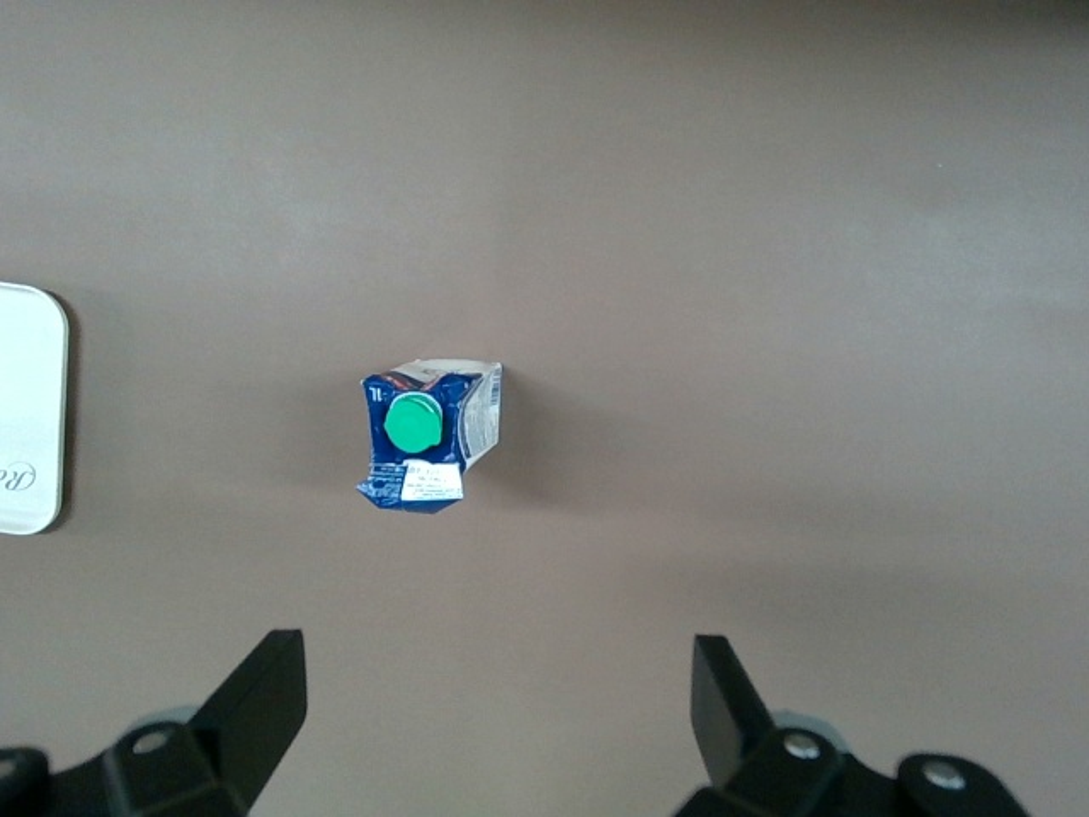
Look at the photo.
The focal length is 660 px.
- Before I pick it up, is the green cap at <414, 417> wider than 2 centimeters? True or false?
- True.
